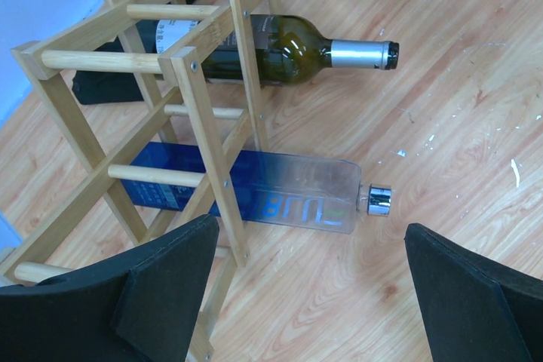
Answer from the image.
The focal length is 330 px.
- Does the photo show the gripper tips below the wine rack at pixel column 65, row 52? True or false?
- True
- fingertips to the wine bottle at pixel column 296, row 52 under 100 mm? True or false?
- False
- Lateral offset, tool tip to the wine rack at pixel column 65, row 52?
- 172 mm left
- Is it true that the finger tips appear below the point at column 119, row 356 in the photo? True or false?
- False
